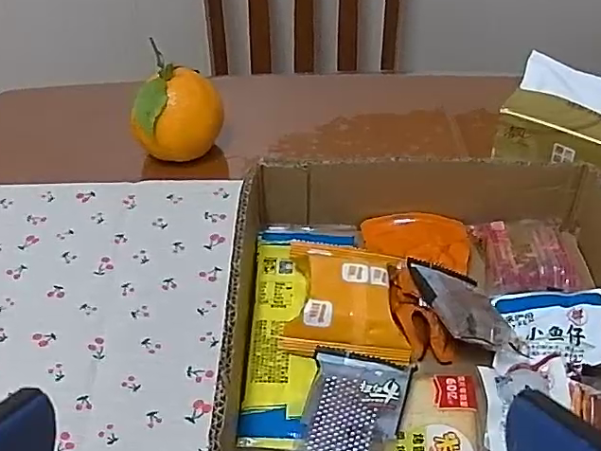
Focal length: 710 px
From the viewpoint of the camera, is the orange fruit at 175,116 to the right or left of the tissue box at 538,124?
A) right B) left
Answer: B
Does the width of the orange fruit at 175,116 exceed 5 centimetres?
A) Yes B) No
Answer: A
